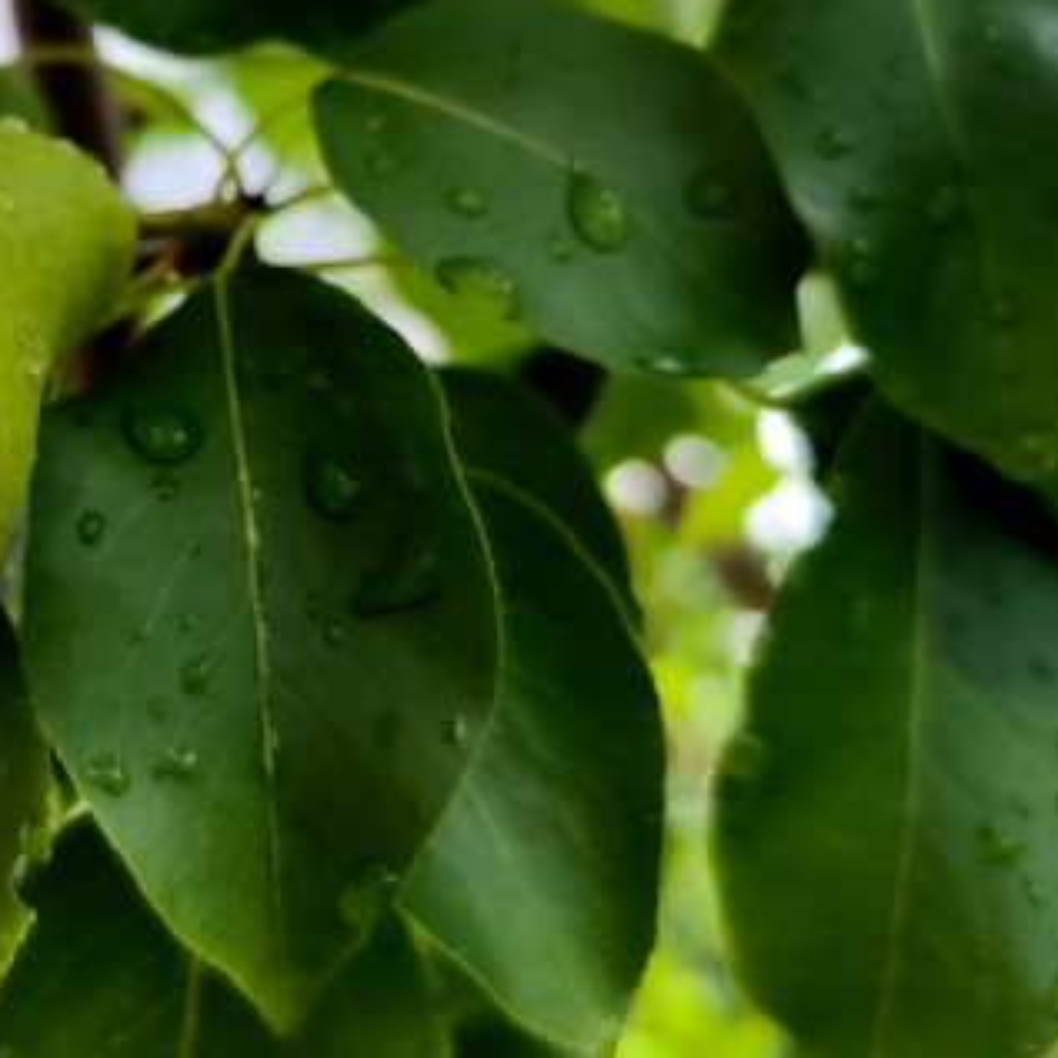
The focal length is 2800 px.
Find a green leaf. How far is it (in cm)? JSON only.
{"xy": [261, 619], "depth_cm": 25.5}
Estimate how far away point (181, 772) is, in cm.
24.8
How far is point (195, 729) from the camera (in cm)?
24.9
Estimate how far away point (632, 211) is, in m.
0.287
